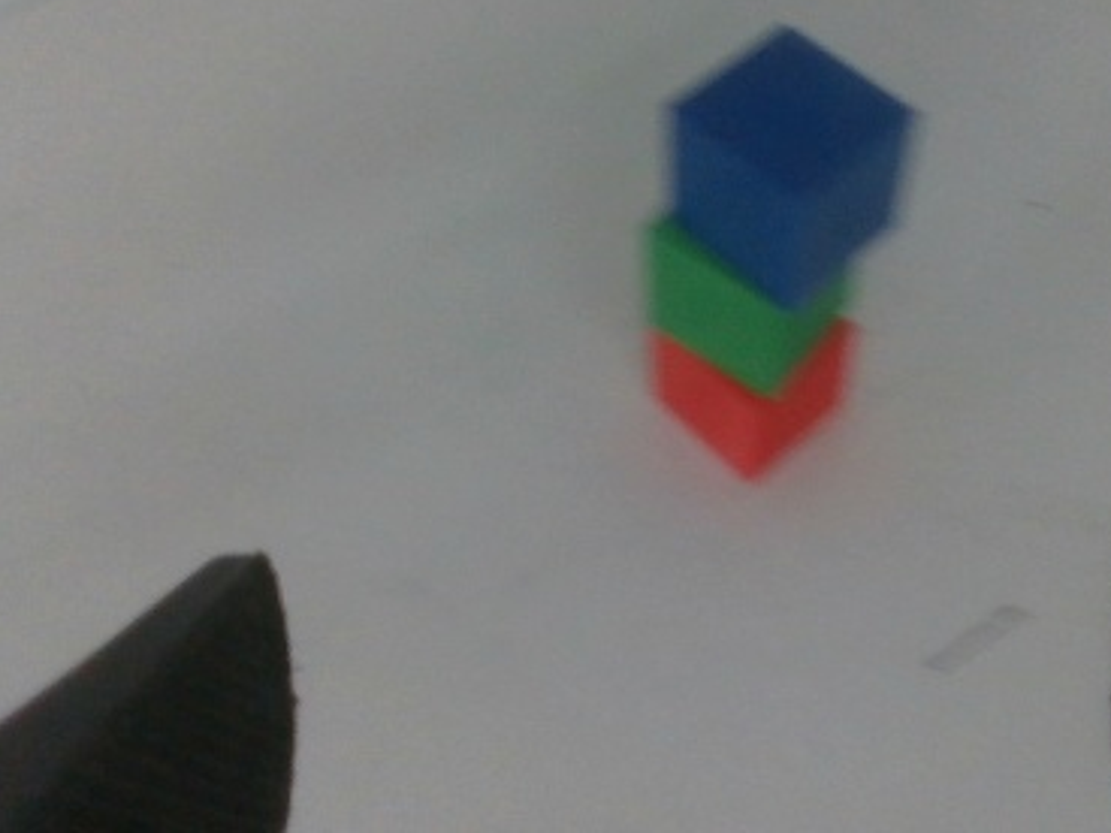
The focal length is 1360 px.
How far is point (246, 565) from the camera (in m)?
0.111
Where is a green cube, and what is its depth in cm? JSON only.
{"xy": [717, 315], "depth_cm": 43.5}
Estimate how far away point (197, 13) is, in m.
0.647
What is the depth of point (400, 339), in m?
0.531
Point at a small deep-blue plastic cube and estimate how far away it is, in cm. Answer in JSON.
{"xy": [789, 128], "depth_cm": 38.3}
